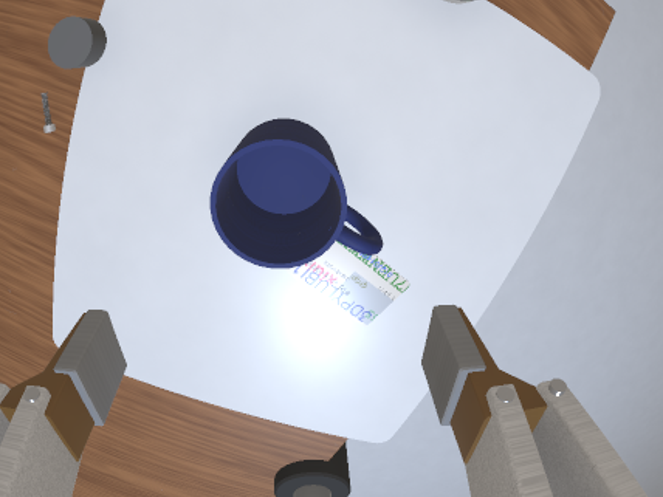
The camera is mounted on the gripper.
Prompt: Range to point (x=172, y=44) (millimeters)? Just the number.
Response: 233

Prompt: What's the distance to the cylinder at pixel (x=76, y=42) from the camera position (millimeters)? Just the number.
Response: 205

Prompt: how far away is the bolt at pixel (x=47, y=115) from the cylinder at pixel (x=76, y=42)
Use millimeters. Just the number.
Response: 64

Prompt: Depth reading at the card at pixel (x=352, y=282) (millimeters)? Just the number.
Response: 319

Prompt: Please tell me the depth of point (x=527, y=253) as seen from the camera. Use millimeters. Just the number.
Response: 1125

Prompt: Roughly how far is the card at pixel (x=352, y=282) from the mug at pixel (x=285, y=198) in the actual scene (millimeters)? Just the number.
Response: 85

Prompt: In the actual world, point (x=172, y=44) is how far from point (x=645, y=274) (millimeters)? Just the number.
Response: 1604

